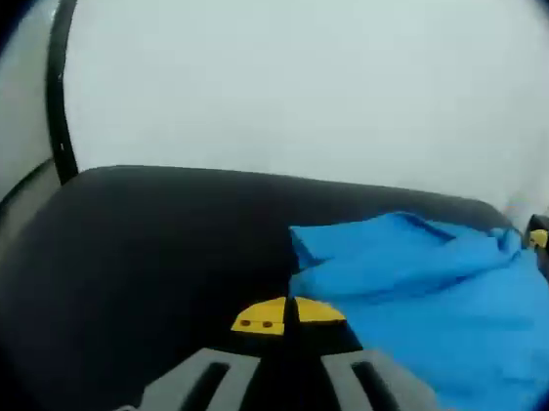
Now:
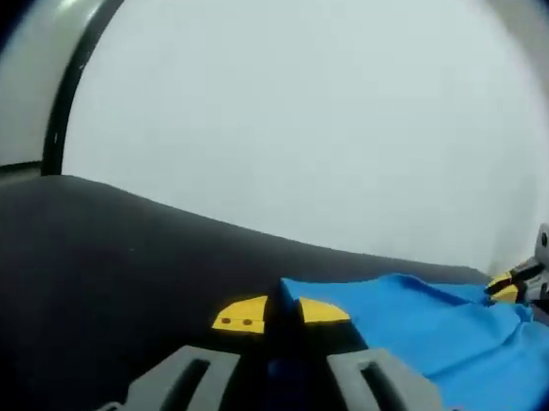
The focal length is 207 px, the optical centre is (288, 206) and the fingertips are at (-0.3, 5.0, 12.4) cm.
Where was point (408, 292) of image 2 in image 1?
[409, 231]
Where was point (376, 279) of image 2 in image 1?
[378, 217]
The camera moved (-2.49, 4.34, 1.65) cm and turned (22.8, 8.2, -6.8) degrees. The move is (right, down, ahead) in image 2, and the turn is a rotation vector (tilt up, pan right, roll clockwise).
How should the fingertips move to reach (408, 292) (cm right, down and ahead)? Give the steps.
In image 1: (409, 231)
Lens distortion: too large to triangulate
Depth by eye ≈ 17.9 cm
Right of the camera ≈ 12.7 cm
Down from the camera ≈ 9.2 cm
Offset = (right, down, depth) − fingertips = (12.7, 9.2, 17.9) − (-0.3, 5.0, 12.4) = (13.0, 4.2, 5.5) cm
Between the fingers? no
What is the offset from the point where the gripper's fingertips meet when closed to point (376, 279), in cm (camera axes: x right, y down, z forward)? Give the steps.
In image 1: (378, 217)
Lens distortion: too large to triangulate
Depth by eye ≈ 19.6 cm
Right of the camera ≈ 9.3 cm
Down from the camera ≈ 7.8 cm
Offset = (right, down, depth) − fingertips = (9.3, 7.8, 19.6) − (-0.3, 5.0, 12.4) = (9.6, 2.8, 7.2) cm
Between the fingers? no
